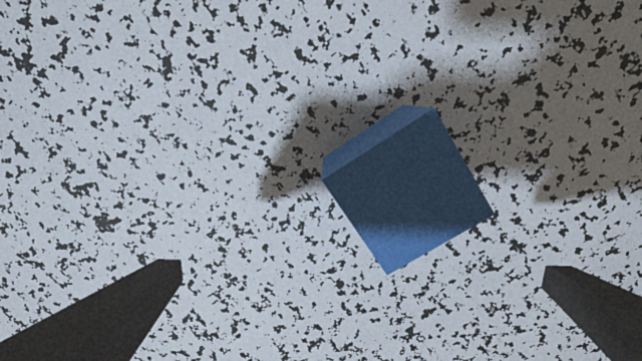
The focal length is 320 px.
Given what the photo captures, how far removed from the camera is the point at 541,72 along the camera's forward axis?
119 millimetres

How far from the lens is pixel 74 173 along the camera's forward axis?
133mm

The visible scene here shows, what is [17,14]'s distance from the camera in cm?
11.8

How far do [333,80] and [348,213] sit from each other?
5.5 cm

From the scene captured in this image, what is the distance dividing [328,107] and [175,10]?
0.066m

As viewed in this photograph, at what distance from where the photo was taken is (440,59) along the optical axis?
0.119 meters

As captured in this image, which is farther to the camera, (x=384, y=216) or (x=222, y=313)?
(x=222, y=313)

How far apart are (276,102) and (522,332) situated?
0.152m

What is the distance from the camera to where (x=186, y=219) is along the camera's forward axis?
0.449ft

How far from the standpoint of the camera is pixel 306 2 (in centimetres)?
11.5

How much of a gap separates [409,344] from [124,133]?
0.515 feet

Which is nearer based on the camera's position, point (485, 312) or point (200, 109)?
point (200, 109)

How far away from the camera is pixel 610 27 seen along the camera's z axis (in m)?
0.115

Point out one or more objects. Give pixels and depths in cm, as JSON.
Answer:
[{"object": "block", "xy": [404, 187], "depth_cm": 9.3}]

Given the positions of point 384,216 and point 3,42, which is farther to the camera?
point 3,42

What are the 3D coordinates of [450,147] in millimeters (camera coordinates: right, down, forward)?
(37, -9, 90)

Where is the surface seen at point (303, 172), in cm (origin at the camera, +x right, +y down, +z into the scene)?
(-0.7, -0.3, 13.1)

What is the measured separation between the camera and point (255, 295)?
0.478 ft
